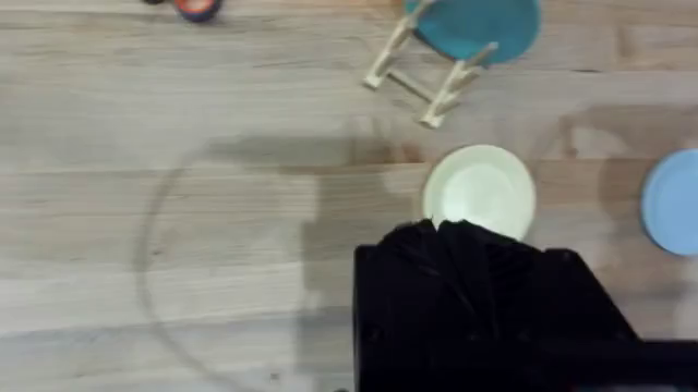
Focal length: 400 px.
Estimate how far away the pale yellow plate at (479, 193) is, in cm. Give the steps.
True span ≈ 11.4 cm
Edge pixels: (426, 180), (536, 197)
Span in the image = √((536 - 426)² + (197 - 180)²) = 111 px
Depth = focal length · true span / span in the image = 400 · 11.4 / 111 = 41.1 cm
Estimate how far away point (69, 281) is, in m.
0.353
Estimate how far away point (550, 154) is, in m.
0.406
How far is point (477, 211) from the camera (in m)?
0.398
